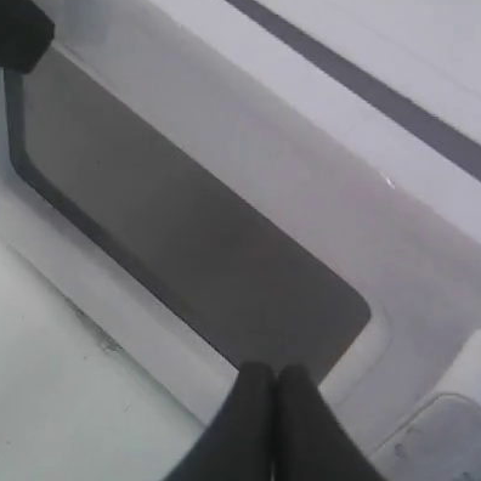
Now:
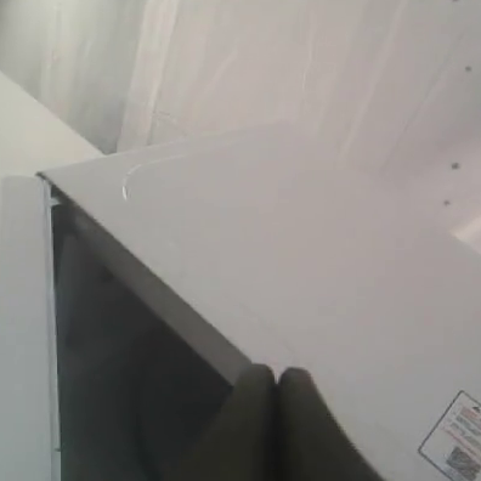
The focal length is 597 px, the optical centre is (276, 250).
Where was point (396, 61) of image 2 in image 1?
out of view
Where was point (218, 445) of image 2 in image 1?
on the gripper
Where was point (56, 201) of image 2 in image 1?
out of view
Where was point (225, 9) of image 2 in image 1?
out of view
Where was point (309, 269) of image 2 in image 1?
out of view
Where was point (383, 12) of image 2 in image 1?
out of view
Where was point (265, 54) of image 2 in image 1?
out of view
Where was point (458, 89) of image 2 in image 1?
out of view
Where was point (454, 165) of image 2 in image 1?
out of view
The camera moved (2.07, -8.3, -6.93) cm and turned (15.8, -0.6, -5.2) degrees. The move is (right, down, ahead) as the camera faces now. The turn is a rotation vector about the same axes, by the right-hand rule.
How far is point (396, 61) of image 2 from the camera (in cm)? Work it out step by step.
Match in image 1: out of view, so can't triangulate
Depth by eye ≈ 65.1 cm
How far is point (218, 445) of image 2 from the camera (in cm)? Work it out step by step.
Match in image 1: it moves with the camera, so can't triangulate
Depth by eye ≈ 8.2 cm
